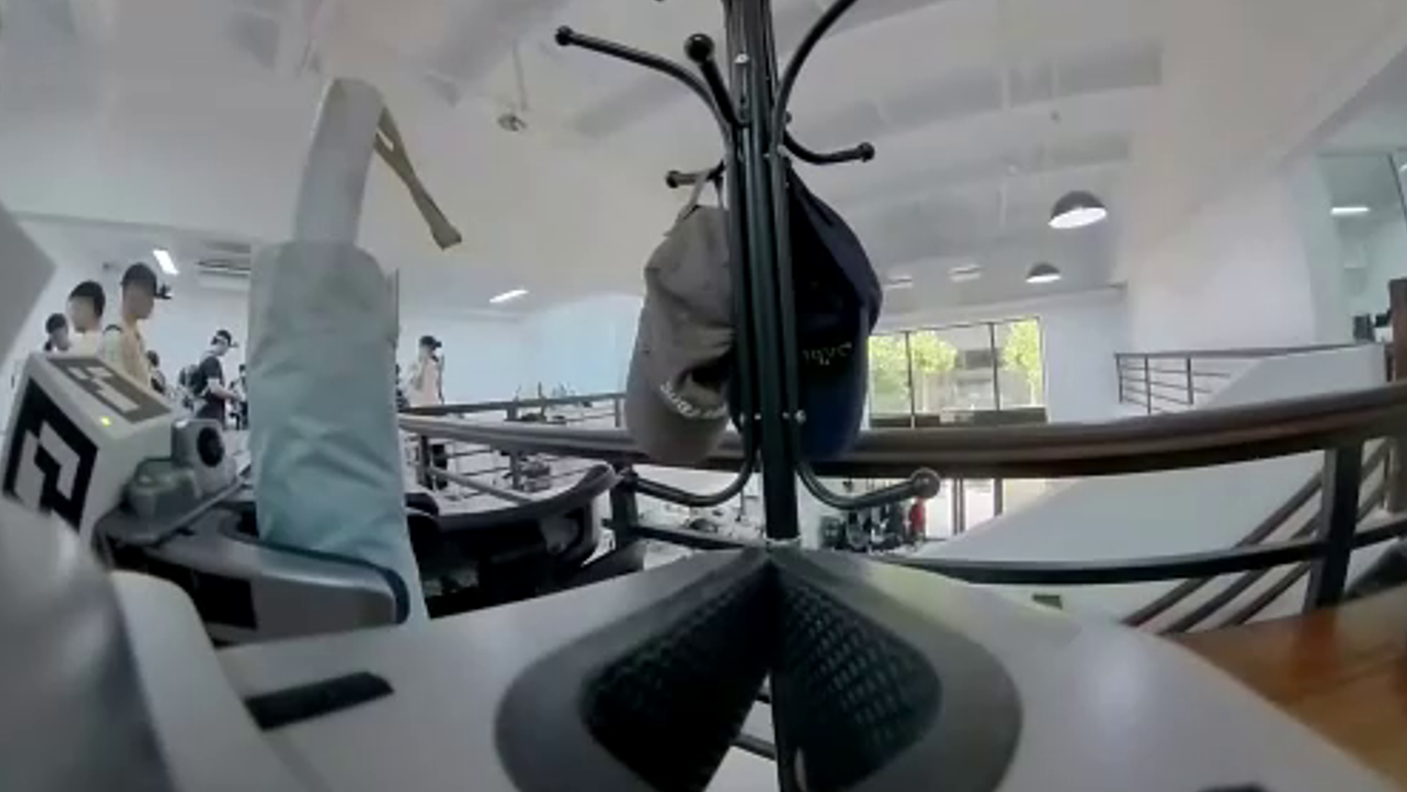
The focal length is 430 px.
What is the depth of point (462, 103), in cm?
286.0
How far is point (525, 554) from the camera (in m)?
0.357
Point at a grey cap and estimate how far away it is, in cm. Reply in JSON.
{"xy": [670, 391], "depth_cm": 39.7}
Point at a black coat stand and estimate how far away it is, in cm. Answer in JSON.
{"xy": [747, 98], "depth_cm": 37.3}
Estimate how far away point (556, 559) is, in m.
0.399
